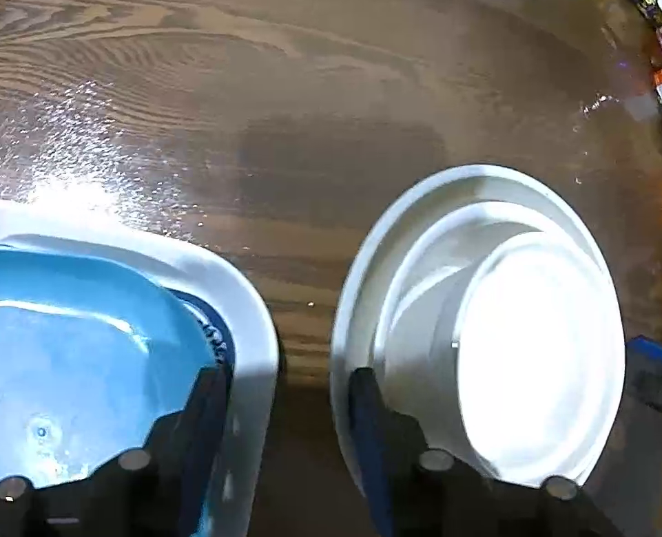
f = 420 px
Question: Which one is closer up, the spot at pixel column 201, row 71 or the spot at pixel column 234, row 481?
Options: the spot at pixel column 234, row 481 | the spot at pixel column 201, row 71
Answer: the spot at pixel column 234, row 481

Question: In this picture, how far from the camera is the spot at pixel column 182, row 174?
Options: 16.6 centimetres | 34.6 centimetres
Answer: 16.6 centimetres

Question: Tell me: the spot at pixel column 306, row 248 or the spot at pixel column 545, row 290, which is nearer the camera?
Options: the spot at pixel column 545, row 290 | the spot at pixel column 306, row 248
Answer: the spot at pixel column 545, row 290

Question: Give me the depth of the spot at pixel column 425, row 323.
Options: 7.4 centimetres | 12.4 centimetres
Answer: 12.4 centimetres

